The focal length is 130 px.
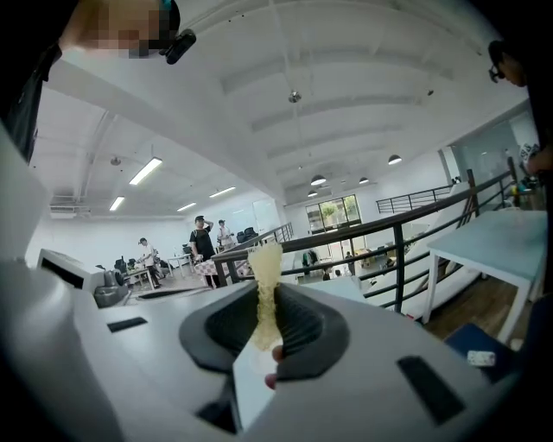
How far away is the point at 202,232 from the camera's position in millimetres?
2597

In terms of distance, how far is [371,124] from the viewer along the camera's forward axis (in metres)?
3.015

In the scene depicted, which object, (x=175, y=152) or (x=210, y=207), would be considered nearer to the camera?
(x=175, y=152)

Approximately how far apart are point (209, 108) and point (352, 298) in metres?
2.314

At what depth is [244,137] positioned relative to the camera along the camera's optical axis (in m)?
2.494

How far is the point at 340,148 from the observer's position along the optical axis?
4.229 m

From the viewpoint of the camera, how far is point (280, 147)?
3860 millimetres

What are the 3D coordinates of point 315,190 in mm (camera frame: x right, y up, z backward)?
(2170, 1397, -5808)

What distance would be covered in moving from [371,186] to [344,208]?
1.836m

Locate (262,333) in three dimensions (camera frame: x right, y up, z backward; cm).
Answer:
(-0.6, -10.2, -9.6)

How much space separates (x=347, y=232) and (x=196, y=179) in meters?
4.981

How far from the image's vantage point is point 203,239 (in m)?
2.570

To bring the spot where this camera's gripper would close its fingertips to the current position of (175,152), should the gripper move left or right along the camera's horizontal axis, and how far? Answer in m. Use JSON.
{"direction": "left", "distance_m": 2.372}

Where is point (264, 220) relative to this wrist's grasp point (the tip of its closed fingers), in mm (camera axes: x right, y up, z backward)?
(-170, 39, -5023)

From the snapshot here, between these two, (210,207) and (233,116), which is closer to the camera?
(233,116)

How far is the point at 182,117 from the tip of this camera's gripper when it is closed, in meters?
1.436

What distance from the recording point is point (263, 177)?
10.546ft

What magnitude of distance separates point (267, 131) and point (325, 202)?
404.8 cm

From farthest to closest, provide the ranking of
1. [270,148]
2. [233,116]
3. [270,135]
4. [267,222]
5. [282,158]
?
1. [267,222]
2. [282,158]
3. [270,148]
4. [270,135]
5. [233,116]

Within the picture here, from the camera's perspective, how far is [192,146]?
44.96 inches

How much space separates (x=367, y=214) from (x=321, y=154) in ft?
11.315

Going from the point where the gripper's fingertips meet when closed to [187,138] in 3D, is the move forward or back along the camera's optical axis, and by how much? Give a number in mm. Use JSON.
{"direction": "forward", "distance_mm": 907}

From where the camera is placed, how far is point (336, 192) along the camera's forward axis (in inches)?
222.88

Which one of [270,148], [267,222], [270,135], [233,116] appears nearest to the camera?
[233,116]

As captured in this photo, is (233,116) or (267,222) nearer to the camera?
(233,116)

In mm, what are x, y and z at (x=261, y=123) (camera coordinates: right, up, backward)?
(-193, 2403, -2782)

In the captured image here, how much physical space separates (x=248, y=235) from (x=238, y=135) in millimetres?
2176
